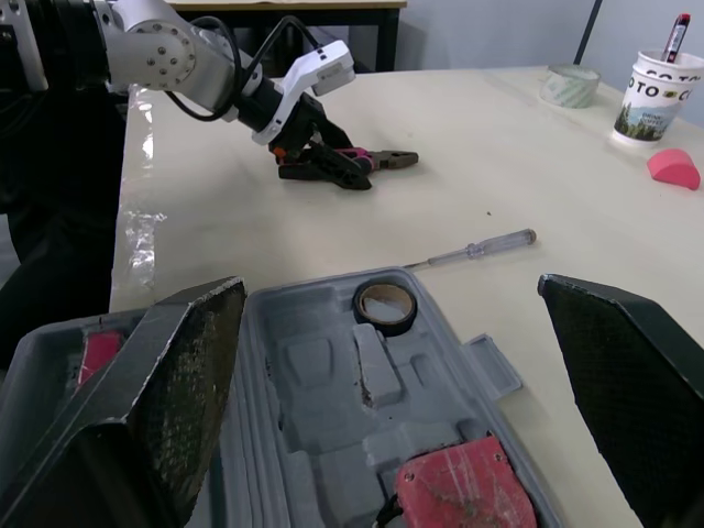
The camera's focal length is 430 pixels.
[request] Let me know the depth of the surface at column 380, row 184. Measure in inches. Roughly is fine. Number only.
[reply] 17
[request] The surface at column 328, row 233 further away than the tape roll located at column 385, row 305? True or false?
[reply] true
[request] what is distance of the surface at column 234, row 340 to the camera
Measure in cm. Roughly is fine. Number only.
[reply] 9
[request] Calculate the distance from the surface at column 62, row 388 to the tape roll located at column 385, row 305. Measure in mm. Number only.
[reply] 196
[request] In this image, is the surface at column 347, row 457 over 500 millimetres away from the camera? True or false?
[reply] false
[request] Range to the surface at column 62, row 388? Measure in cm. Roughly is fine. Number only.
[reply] 24
